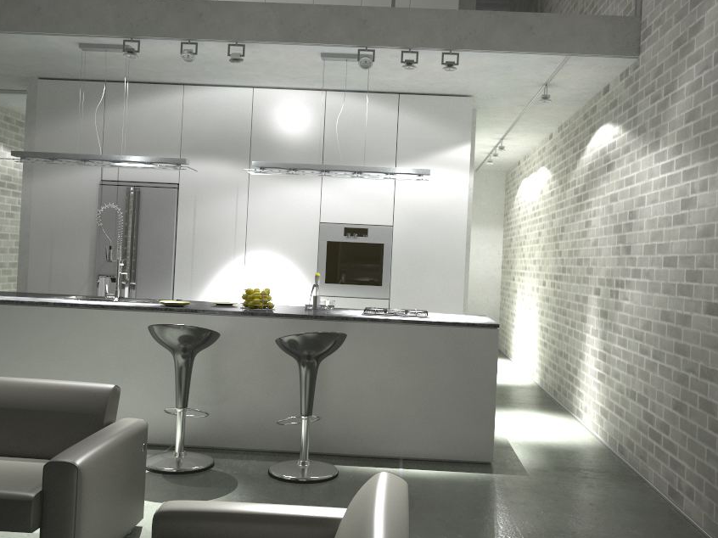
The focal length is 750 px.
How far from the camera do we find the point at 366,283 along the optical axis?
7.17 meters

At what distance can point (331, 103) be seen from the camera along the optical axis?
7.18 metres

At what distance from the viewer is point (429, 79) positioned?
658 cm

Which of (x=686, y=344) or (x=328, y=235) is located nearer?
(x=686, y=344)

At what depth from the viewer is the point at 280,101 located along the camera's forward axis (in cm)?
721

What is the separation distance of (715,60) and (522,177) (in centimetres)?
678

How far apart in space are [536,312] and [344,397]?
4625 millimetres

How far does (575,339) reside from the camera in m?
7.17

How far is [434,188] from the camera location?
23.4 ft

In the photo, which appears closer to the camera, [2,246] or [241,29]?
[241,29]

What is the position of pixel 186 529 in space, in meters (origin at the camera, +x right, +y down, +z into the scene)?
(-0.56, 0.84, 2.48)

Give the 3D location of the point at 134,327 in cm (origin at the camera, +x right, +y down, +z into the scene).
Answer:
(-158, 42, 537)

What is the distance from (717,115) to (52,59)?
540cm

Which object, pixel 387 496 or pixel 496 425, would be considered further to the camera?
pixel 496 425

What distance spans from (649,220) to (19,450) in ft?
13.5

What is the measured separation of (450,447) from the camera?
525 centimetres

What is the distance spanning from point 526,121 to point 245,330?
14.7 ft

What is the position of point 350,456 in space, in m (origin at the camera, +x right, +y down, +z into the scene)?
(-0.06, 1.32, 5.30)

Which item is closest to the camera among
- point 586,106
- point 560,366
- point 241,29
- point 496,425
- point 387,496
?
point 387,496

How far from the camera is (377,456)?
17.4 feet

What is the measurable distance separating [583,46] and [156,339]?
12.2ft

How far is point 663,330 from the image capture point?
15.7 feet

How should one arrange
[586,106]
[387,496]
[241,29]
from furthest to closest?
[586,106] → [241,29] → [387,496]
